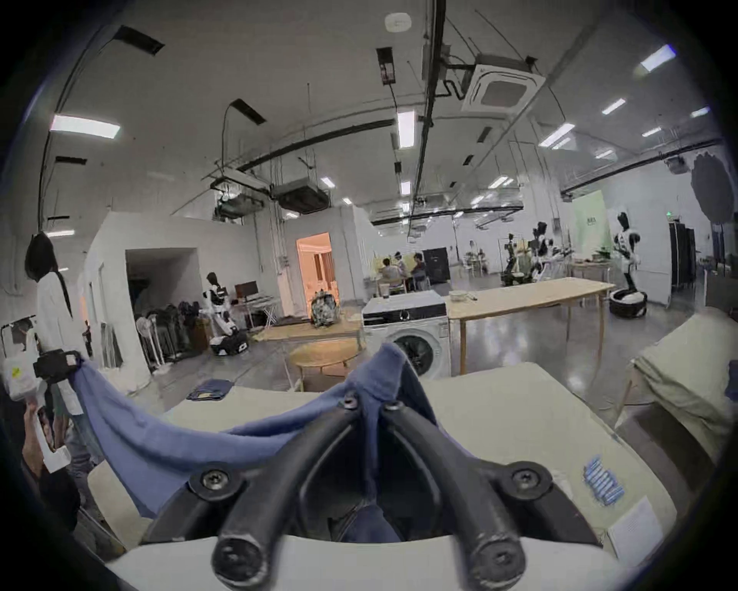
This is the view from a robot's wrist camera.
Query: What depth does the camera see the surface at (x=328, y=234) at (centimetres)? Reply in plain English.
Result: From the viewpoint of this photo, the surface at (x=328, y=234) is 661.3 centimetres away.
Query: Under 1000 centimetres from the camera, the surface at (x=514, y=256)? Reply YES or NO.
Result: YES
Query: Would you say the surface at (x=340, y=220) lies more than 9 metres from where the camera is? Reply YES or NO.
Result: NO
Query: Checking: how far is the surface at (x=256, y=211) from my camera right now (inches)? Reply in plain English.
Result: The surface at (x=256, y=211) has a depth from the camera of 231.8 inches.
